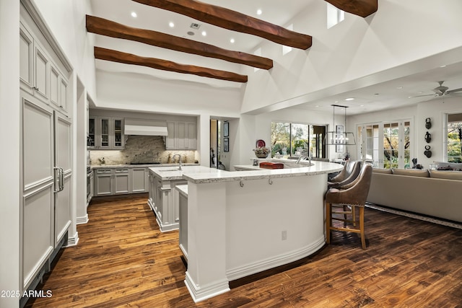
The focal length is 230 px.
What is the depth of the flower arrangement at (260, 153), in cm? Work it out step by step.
Edge pixels: (253, 150), (269, 151)
True span ≈ 39.3 cm
Apparent span = √((269 − 253)² + (151 − 150)²) = 16 px
Depth = focal length × true span / apparent span = 230 × 39.3 / 16 = 564.9 cm
